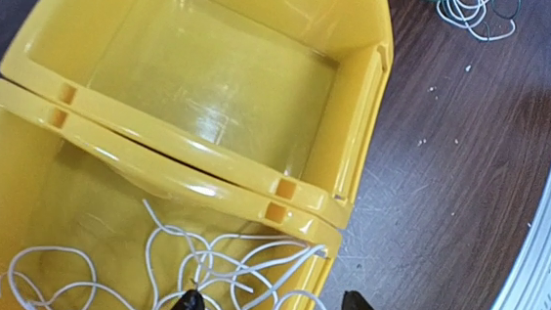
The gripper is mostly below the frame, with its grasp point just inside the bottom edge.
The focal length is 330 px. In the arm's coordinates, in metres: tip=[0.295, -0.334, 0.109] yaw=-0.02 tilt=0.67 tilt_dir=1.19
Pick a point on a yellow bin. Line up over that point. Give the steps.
Yellow bin: pixel (198, 31)
Spot straight below the gripper: (232, 261)
Offset right in the image ≈ -0.025 m
Offset up in the image ≈ 0.140 m
Image right, in the arm's axes = (cos(yaw), sin(yaw)) = (cos(-0.02), sin(-0.02)) = (1.000, -0.020)
Image up, in the arm's axes = (-sin(yaw), cos(yaw)) = (0.020, 1.000)
Move = offset right * image right + offset up * image up = -0.025 * (1.000, -0.020) + 0.140 * (0.020, 1.000) = (-0.022, 0.141) m
Target = tip + move = (0.295, -0.334) + (-0.022, 0.141) = (0.273, -0.193) m
Length of the move = sqrt((-0.022)^2 + 0.141^2) = 0.143 m
Lined up already (within 0.02 m)? 0.143 >= 0.02, so no
